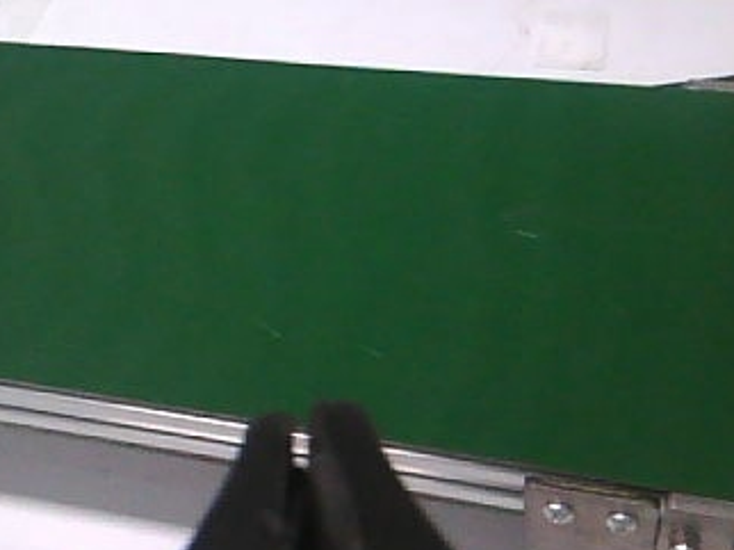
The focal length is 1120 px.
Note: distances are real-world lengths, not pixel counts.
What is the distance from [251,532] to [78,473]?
31.9 centimetres

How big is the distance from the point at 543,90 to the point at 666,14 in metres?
0.15

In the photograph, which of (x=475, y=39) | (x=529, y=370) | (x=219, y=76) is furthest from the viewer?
(x=475, y=39)

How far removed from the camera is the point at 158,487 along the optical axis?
15.12 inches

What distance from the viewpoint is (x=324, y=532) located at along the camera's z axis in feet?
0.29

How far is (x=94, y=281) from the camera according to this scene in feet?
1.14

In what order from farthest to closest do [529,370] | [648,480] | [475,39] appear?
[475,39] → [529,370] → [648,480]

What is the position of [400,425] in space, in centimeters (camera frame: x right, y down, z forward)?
(0.9, 4.0, 30.6)

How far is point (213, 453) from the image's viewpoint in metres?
0.32

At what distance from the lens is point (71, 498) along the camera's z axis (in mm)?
384

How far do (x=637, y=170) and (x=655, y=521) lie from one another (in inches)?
4.53

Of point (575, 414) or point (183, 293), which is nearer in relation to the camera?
point (575, 414)

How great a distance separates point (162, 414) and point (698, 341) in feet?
0.49

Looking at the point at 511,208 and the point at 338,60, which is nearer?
the point at 511,208

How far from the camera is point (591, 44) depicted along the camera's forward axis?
1.641 ft

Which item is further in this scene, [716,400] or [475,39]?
[475,39]

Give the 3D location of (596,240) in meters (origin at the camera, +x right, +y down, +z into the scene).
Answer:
(0.068, -0.010, 0.340)

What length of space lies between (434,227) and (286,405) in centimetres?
7.6

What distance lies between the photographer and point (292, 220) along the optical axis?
0.36 meters

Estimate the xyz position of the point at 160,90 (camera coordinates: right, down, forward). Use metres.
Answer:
(-0.075, -0.067, 0.403)

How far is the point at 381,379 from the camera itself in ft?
1.04

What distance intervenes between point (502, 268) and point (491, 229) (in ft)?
0.05

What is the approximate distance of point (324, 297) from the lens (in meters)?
0.34
